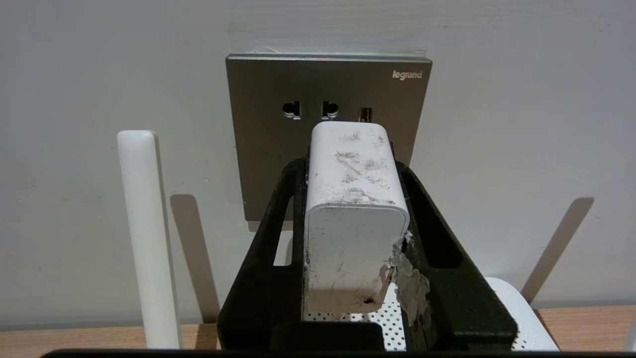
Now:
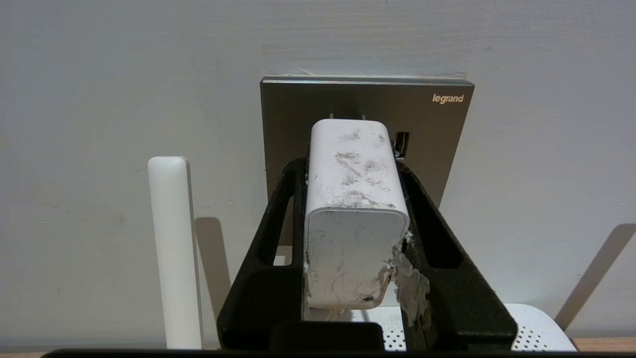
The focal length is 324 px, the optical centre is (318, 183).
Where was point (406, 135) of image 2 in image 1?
[370, 111]
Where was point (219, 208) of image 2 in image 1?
[193, 185]
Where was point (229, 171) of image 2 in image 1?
[202, 148]
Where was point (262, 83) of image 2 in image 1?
[228, 60]
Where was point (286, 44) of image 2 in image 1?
[251, 22]
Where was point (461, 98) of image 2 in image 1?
[420, 74]
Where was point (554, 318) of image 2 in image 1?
[521, 291]
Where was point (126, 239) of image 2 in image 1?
[104, 217]
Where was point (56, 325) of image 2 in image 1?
[39, 304]
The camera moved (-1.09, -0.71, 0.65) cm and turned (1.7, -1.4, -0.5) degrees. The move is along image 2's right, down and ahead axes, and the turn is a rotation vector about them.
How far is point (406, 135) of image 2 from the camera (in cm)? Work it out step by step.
Match in image 1: (370, 111)
Lens distortion: small
Corrected for the turn = (370, 111) rotated by (-1.7, 1.4, 0.5) degrees = (378, 121)
Disparity in x = 378 - 406 = -28 px
Pixels from centre = 378 - 318 = 60 px
Depth = (focal length * move right - pixels from centre * move ahead) / disparity = (324 * (-1.09) - 60 * 0.65) / (-28) = (-353.16 - 39) / (-28) = -392.16 / (-28) = 14.0 cm
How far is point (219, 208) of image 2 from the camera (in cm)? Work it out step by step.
Match in image 1: (193, 185)
Lens distortion: small
Corrected for the turn = (193, 185) rotated by (-1.7, 1.4, 0.5) degrees = (202, 194)
Disparity in x = 202 - 219 = -17 px
Pixels from centre = 202 - 318 = -116 px
Depth = (focal length * move right - pixels from centre * move ahead) / disparity = (324 * (-1.09) - (-116) * 0.65) / (-17) = (-353.16 - (-75.4)) / (-17) = -277.76 / (-17) = 16.3 cm
